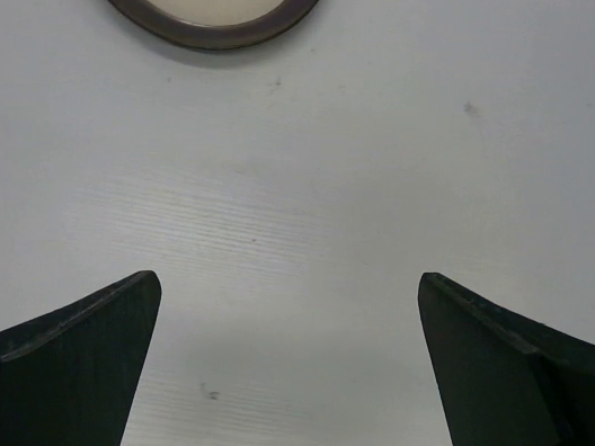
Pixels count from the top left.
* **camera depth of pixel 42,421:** 8.5 cm
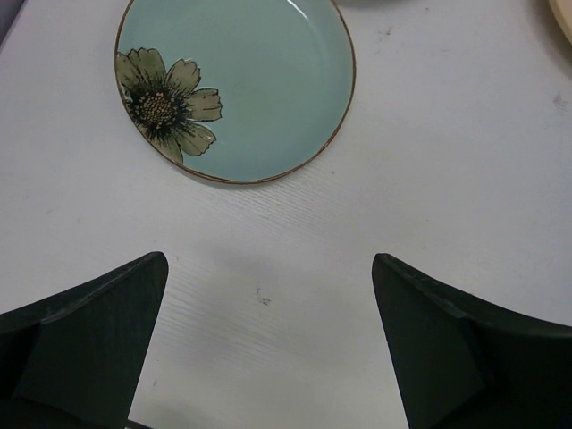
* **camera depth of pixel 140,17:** 28.0 cm
